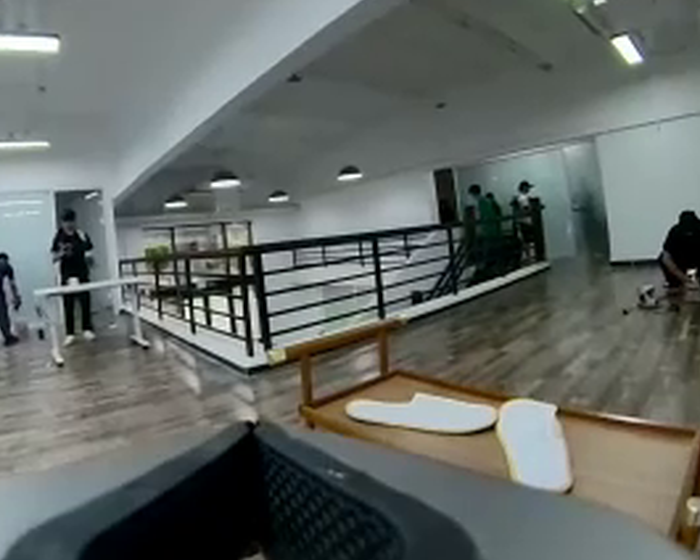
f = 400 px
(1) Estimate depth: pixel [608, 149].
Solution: Depth: 5.24 meters.
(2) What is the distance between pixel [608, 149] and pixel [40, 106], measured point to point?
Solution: The distance is about 8.40 meters.
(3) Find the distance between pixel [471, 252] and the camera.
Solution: Roughly 5.67 meters.
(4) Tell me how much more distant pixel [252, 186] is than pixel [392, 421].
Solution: Something like 4.81 meters.
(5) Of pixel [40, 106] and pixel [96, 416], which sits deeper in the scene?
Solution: Pixel [40, 106] is the farther one.
